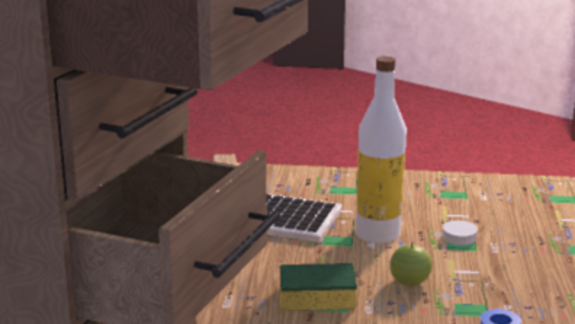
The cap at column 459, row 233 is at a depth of 5.2 feet.
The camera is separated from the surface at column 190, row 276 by 3.5 feet.
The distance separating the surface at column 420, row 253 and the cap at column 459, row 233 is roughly 0.6 feet.
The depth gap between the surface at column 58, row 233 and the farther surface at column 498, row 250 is 1.7 feet.
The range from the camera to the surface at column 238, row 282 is 4.8 feet.
